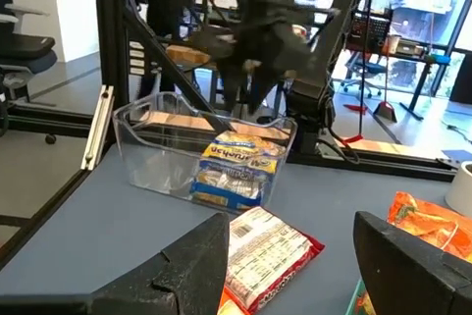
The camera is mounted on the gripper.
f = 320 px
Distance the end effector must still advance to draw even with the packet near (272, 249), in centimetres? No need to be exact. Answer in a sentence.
Along where the gripper points, the separation between its tips and the packet near (272, 249) is 22 centimetres.
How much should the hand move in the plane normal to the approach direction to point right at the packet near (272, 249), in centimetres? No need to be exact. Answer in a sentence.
To line the gripper up with the packet near (272, 249) in its own frame, it should move 1 centimetre to the left and 15 centimetres down.
